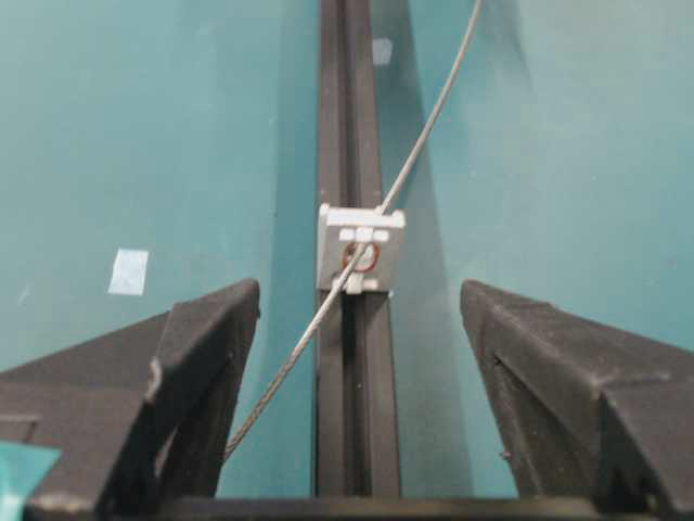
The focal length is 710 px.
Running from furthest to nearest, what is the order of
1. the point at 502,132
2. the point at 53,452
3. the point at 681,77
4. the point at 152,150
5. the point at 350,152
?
the point at 681,77
the point at 502,132
the point at 152,150
the point at 350,152
the point at 53,452

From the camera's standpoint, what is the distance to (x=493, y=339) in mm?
130

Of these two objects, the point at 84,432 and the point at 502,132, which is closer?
the point at 84,432

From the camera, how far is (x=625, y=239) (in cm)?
26.4

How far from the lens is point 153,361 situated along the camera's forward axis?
0.091 meters

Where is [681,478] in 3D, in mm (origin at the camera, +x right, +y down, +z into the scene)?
(34, 21, 70)

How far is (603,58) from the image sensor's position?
335 mm

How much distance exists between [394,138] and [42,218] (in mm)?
136

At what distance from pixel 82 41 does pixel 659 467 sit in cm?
29.3

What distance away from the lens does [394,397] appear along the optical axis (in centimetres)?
17.1

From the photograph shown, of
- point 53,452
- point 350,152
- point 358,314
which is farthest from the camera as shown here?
point 350,152

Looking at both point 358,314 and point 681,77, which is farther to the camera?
point 681,77

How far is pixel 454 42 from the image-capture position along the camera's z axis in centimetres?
33.0

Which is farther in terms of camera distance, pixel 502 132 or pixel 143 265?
pixel 502 132

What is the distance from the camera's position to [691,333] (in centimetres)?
24.1

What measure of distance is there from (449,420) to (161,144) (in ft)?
0.486

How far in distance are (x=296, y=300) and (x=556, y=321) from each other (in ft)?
0.415

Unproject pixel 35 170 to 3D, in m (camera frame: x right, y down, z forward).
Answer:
(-0.110, -0.036, 0.253)

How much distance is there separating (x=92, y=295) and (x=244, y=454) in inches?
2.85

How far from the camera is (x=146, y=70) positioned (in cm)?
29.3

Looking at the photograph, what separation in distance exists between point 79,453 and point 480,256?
0.199 meters

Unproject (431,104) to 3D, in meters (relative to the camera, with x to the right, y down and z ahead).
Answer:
(0.038, -0.071, 0.300)

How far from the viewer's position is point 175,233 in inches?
9.53
